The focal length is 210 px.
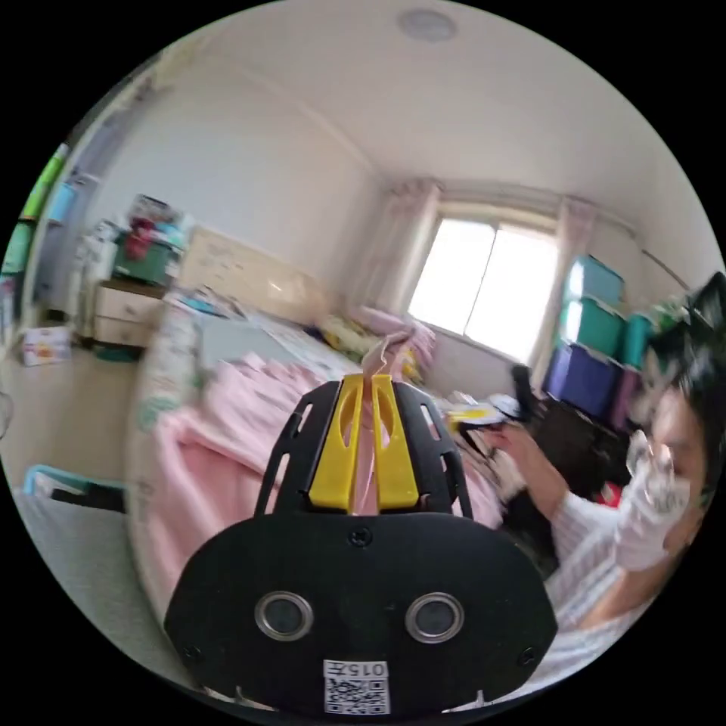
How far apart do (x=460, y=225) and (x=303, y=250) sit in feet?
7.201

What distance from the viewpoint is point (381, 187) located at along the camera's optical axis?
273.2 centimetres

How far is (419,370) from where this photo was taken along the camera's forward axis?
211.9 centimetres

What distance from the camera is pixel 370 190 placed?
2.622 m

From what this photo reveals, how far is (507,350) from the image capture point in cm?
196.3

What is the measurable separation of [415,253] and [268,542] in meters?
2.991

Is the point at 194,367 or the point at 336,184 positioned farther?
the point at 336,184

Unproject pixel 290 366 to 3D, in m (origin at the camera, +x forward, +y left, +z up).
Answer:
(0.816, 0.295, 0.018)

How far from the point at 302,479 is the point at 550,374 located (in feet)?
6.246

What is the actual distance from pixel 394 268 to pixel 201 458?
283.5 cm

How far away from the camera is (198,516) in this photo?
0.466 feet

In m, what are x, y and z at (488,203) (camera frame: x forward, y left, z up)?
(1.953, -1.602, 2.156)

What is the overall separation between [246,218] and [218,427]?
245.8 cm

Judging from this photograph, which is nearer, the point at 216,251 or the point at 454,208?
the point at 216,251

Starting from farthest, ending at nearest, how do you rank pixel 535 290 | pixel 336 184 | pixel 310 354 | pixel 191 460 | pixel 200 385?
1. pixel 336 184
2. pixel 535 290
3. pixel 310 354
4. pixel 200 385
5. pixel 191 460

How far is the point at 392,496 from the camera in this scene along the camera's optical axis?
0.202ft

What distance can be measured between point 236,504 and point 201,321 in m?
1.247

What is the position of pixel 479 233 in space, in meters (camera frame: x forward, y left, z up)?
(2.244, -1.521, 1.830)

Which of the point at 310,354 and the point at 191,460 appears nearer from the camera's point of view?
the point at 191,460

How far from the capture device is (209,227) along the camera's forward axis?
1.483 meters

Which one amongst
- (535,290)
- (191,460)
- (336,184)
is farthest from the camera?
(336,184)

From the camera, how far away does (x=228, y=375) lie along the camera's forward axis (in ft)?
1.714

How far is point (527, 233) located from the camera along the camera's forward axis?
1.793m
